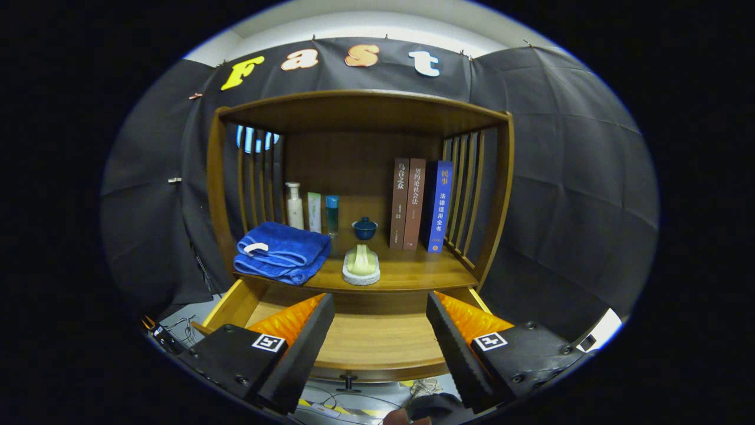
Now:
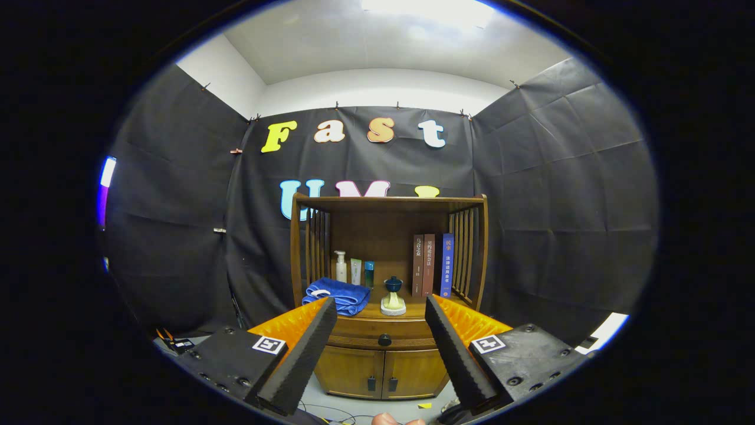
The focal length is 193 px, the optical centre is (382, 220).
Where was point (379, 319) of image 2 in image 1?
[341, 289]
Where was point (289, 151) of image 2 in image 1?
[251, 84]
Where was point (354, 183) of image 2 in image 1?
hidden
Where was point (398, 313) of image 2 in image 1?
[368, 282]
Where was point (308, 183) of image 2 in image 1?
hidden
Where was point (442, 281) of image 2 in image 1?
[431, 229]
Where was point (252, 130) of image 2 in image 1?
[215, 74]
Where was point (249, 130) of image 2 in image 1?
[213, 75]
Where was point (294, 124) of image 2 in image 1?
[260, 59]
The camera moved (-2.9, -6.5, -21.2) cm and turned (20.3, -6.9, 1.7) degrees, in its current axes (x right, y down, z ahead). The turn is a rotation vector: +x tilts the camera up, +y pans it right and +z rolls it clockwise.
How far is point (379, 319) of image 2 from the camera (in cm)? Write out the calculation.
Same point in image 1: (341, 289)
Lens distortion: too large to triangulate
Depth: about 48.1 cm
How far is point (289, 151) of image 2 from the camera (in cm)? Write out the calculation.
Same point in image 1: (251, 84)
Lens distortion: too large to triangulate
Depth: about 126.0 cm
